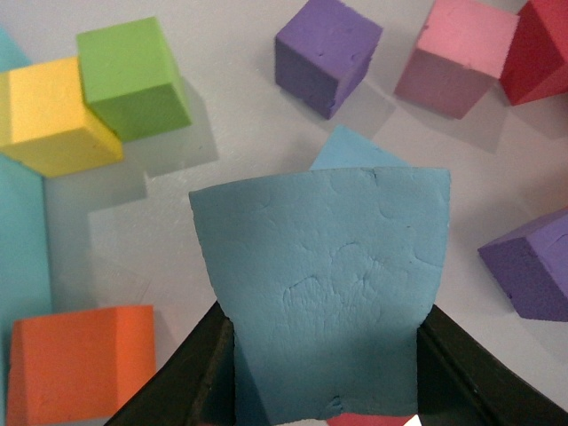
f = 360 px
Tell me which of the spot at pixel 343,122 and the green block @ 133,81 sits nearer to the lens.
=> green block @ 133,81
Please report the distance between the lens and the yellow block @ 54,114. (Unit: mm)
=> 235
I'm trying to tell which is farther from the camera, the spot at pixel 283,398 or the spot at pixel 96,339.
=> spot at pixel 96,339
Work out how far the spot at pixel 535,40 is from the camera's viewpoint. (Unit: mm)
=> 270
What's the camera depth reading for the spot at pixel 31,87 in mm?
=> 240
